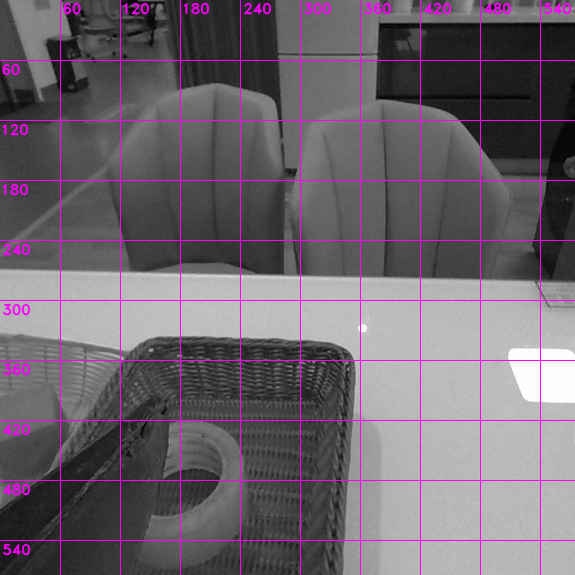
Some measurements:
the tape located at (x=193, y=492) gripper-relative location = 0.137 m left, then 0.310 m down, then 0.230 m forward
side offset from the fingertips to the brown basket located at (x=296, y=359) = 0.048 m left
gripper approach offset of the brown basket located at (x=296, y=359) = 0.363 m
